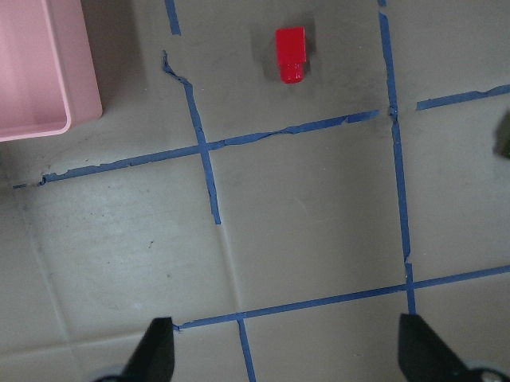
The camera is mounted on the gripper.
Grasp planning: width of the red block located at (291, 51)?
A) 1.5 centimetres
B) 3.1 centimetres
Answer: B) 3.1 centimetres
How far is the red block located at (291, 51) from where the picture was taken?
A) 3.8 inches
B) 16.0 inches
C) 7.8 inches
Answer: B) 16.0 inches
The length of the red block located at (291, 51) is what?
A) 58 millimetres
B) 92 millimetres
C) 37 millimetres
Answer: A) 58 millimetres
